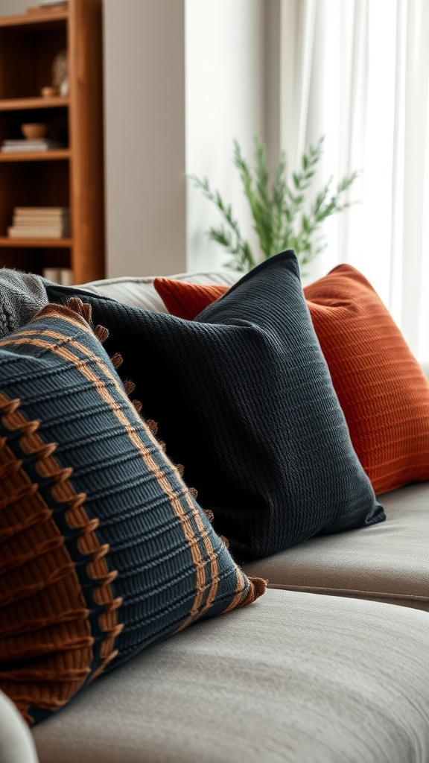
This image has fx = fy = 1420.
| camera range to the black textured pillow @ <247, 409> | 231 cm |
